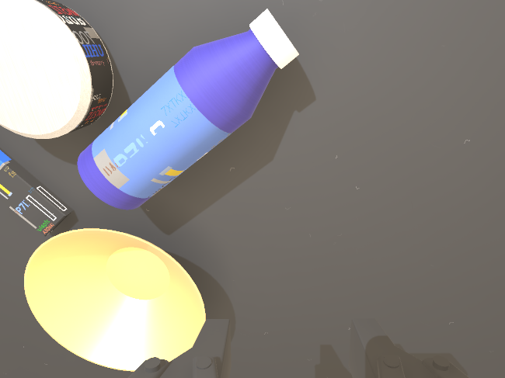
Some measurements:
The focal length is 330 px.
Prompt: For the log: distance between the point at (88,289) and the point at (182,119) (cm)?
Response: 20.1

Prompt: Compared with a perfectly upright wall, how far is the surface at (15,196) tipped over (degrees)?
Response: 90

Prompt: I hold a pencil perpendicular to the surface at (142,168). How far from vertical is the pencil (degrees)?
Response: 18

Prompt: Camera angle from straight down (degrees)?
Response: 25

